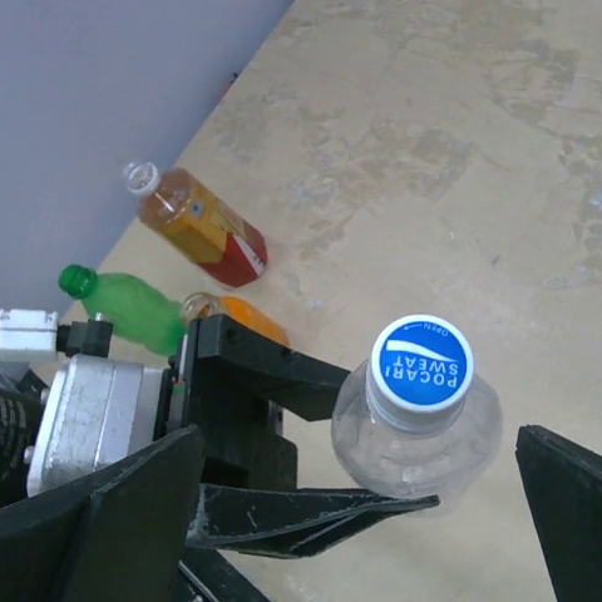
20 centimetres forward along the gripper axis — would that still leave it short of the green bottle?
yep
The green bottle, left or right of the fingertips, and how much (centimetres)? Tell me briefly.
Roughly 23.3 centimetres to the left for the green bottle.
